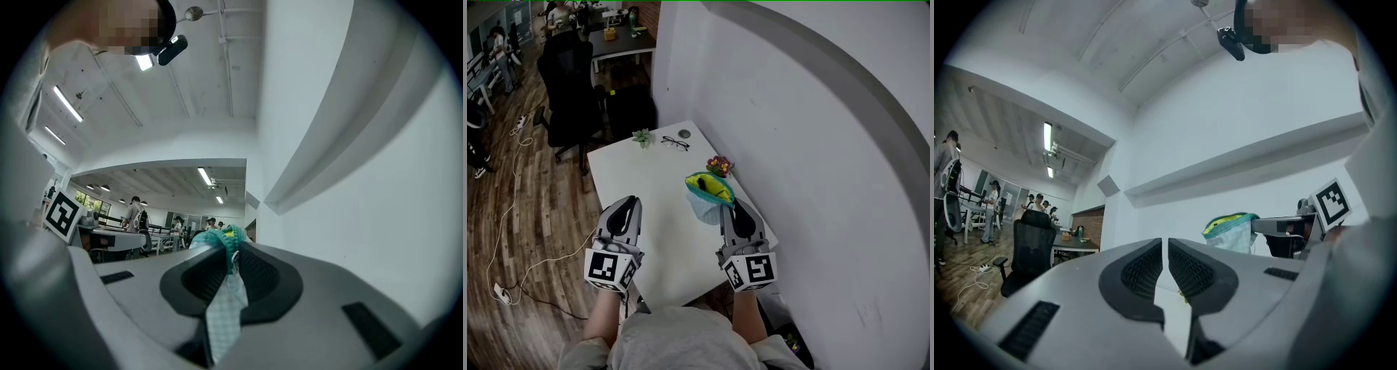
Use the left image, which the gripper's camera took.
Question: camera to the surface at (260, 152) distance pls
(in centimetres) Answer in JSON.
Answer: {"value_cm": 135.0}

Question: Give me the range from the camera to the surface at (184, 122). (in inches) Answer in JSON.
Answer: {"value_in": 78.1}

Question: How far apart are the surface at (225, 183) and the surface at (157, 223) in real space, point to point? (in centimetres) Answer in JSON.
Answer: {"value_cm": 486.4}

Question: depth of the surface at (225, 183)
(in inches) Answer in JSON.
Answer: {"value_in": 151.6}

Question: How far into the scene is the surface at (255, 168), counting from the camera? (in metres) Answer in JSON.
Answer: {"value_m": 1.320}

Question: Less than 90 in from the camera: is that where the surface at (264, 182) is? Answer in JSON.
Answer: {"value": true}

